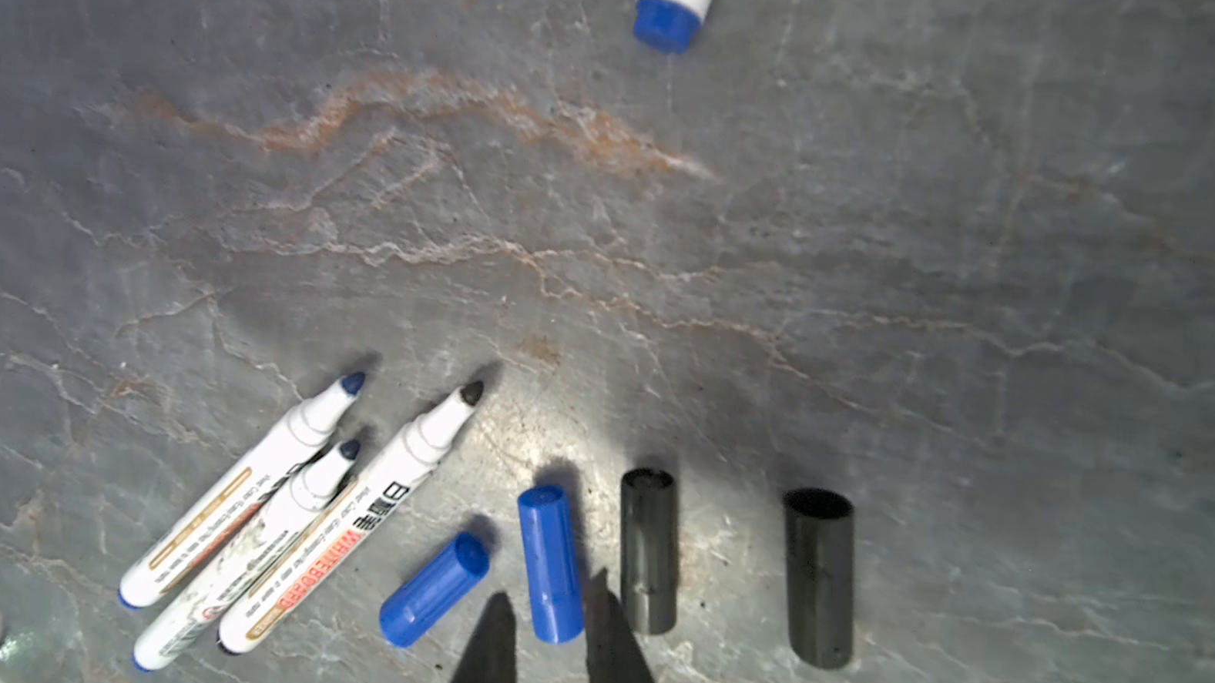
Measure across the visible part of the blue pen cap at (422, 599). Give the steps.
True size ≈ 3.6 cm
Endpoints: (384, 636), (482, 544)
Size in the image = √((482 - 384)² + (636 - 544)²) = 134 px
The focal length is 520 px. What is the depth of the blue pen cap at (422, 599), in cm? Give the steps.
Depth = focal length · true size / size in the image = 520 · 3.6 / 134 = 14.0 cm
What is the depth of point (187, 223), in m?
0.16
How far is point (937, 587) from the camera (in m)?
0.12
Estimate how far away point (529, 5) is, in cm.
11.9
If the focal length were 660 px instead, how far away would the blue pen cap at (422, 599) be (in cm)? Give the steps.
Depth = focal length · true size / size in the image = 660 · 3.6 / 134 = 17.7 cm
